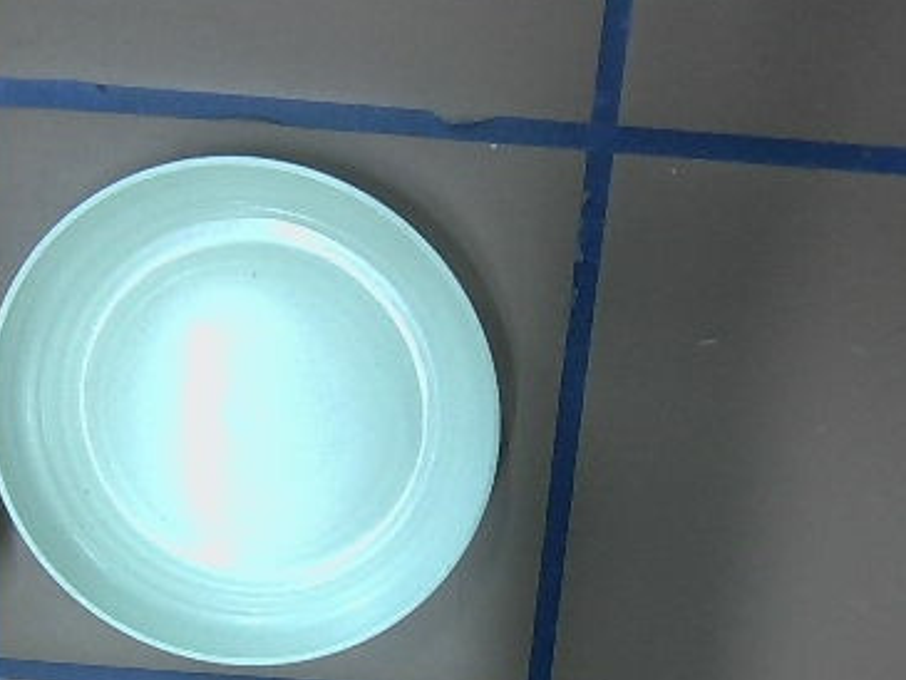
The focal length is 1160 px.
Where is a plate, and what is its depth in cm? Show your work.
Location: (242, 378)
Edge pixels: (242, 157), (242, 663)
Span in the image = 663 - 157 = 506 px
Actual span ≈ 19.7 cm
Depth = focal length * actual span / span in the image = 1160 * 19.7 / 506 = 45.2 cm
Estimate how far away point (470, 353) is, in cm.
44.0
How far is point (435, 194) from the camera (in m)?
0.442
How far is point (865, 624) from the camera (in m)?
0.491
